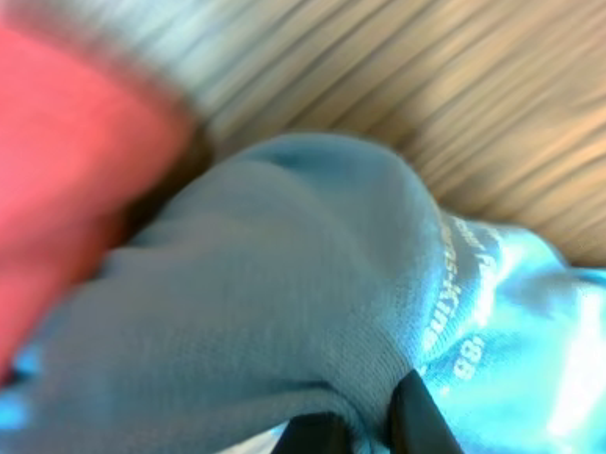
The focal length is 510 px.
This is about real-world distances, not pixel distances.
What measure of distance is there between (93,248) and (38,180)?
0.027 meters

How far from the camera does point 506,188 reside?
0.625 feet

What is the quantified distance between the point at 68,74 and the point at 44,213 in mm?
45

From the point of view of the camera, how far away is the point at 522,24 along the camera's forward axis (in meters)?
0.175

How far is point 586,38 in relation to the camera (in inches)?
7.00

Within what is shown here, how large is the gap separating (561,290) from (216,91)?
14.7cm

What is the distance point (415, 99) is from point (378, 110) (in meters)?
0.014

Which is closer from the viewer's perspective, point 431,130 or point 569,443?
point 431,130

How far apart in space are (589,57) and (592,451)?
0.539 feet

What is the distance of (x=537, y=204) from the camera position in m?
0.193

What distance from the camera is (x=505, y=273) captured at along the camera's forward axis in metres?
0.181

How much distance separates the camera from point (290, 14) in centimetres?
16.8

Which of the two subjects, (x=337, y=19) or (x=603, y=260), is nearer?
(x=337, y=19)

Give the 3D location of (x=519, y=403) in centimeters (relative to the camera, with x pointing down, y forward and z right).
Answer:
(6.8, 19.0, 8.4)

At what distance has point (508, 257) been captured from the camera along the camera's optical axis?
18.1 cm

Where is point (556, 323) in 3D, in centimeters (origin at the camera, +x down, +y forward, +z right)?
(3.7, 18.5, 9.7)

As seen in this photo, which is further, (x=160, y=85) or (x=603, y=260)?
(x=603, y=260)

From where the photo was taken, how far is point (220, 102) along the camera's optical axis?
174 mm

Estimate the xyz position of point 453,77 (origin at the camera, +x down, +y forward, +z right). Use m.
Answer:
(-0.054, 0.178, 0.055)

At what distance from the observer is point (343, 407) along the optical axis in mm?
83
